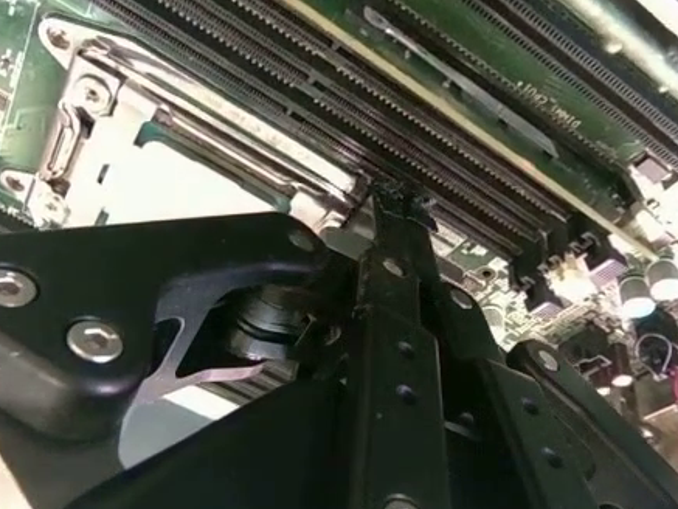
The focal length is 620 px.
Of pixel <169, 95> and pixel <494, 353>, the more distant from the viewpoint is pixel <169, 95>.
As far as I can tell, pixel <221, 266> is 95 mm from the camera.
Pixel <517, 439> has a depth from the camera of 82 mm.
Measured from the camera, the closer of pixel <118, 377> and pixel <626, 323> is pixel <118, 377>.
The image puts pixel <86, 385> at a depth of 66 mm.
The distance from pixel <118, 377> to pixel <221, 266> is 30 mm.
